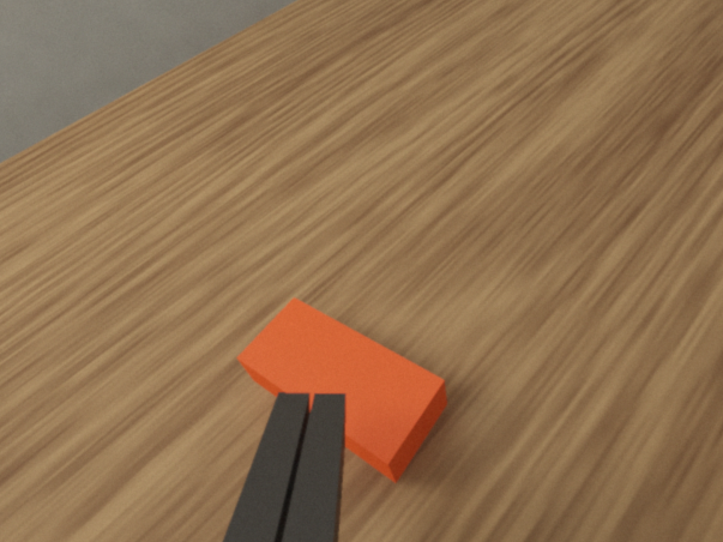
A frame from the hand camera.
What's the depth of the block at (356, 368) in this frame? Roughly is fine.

Its depth is about 13 cm.

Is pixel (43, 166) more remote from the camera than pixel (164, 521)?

yes

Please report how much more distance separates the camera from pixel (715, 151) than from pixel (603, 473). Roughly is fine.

6 cm more distance.

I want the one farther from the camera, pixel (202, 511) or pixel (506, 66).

Pixel (506, 66), it's more distant.

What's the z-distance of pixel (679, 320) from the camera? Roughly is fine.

Somewhere near 14 cm.

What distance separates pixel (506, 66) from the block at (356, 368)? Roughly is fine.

19 cm or so.

